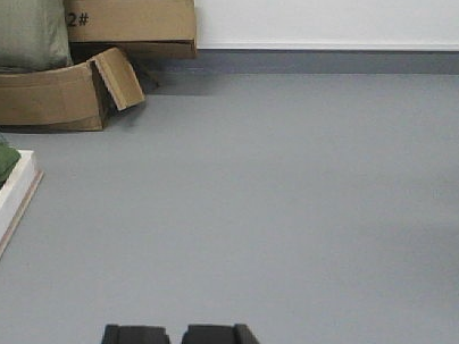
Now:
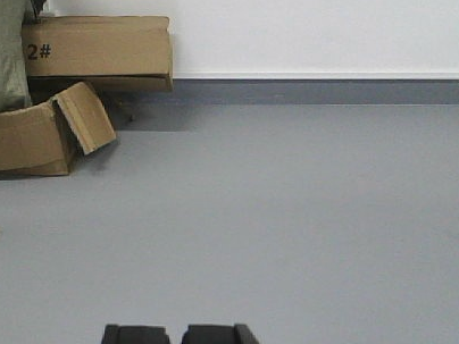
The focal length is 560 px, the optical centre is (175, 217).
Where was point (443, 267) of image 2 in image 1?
[436, 204]
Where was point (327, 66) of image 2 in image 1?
[339, 38]
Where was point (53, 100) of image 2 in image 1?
[91, 61]
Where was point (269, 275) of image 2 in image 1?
[282, 209]
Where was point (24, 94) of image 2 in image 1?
[66, 55]
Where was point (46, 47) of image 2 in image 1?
[84, 15]
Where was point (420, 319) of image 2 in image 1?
[413, 243]
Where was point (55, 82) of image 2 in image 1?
[91, 47]
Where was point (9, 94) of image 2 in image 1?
[53, 54]
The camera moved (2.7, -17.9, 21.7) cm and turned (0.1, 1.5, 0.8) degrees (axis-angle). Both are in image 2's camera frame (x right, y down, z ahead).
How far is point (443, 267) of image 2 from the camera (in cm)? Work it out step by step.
Match in image 1: (436, 204)
Lens distortion: small
Corrected for the turn = (436, 204) rotated by (-0.1, -1.5, -0.8) degrees = (418, 202)
Shift in y = 202 − 267 = -65 px
Pixels from centre = 202 − 217 = -15 px
Depth = (focal length × move down − pixels from centre × move ahead) ÷ shift = (560 × (-17.9) − (-15) × 21.7) ÷ (-65) = (-10024 − (-325.5)) ÷ (-65) = -9698.5 ÷ (-65) = 149.2 cm
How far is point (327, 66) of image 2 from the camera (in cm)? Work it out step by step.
Match in image 1: (339, 38)
Lens distortion: small
Corrected for the turn = (339, 38) rotated by (-0.1, -1.5, -0.8) degrees = (321, 38)
Shift in y = 38 − 66 = -28 px
Pixels from centre = 38 − 217 = -179 px
Depth = (focal length × move down − pixels from centre × move ahead) ÷ shift = (560 × (-17.9) − (-179) × 21.7) ÷ (-28) = (-10024 − (-3884.3)) ÷ (-28) = -6139.7 ÷ (-28) = 219.3 cm
